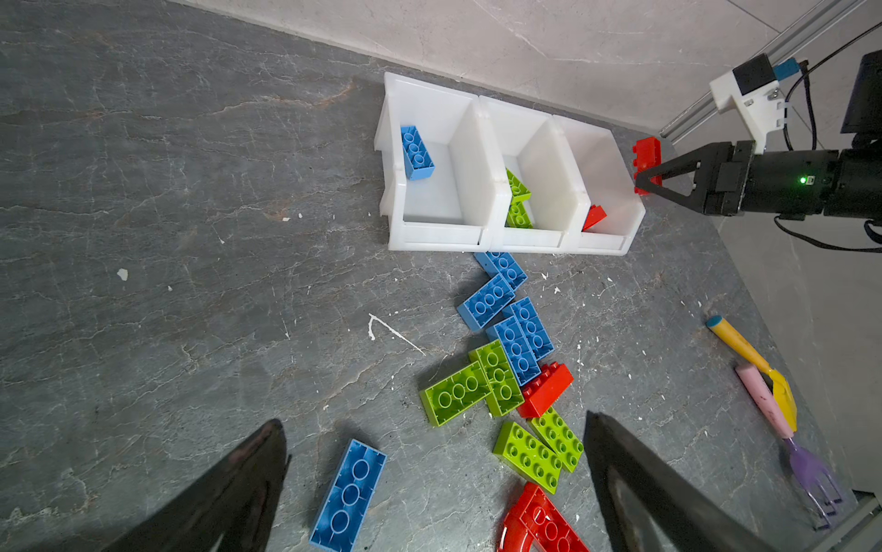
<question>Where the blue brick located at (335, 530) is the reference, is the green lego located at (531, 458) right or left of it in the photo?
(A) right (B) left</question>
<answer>A</answer>
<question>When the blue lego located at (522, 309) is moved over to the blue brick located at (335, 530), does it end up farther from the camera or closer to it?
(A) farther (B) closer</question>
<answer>B</answer>
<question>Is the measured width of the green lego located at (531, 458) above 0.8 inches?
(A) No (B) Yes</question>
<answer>B</answer>
